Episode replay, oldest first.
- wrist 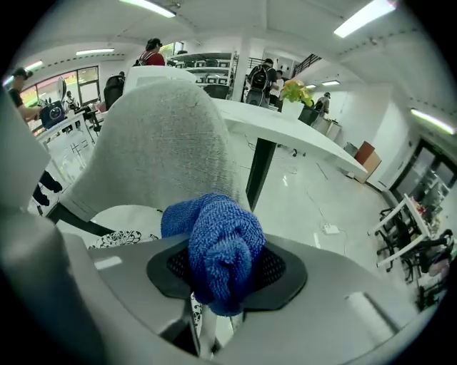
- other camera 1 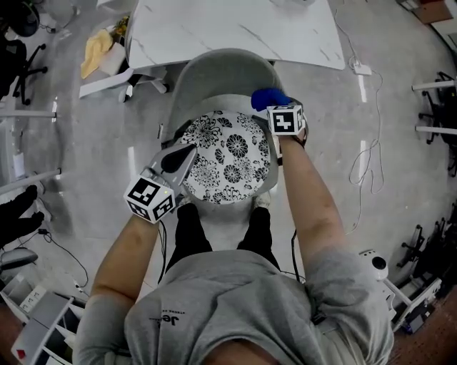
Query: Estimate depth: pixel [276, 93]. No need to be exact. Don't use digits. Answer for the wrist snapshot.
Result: Two hundred seventy-six centimetres.
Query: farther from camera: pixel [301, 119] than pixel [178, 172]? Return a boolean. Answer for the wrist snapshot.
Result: True
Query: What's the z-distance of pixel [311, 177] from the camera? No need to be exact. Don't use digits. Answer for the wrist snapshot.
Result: One hundred fifty-nine centimetres.
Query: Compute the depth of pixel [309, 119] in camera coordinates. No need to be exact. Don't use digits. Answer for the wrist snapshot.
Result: One hundred forty-three centimetres.
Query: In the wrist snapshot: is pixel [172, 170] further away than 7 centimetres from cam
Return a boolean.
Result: True
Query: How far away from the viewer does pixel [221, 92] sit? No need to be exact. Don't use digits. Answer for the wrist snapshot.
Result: One hundred seventy-three centimetres.
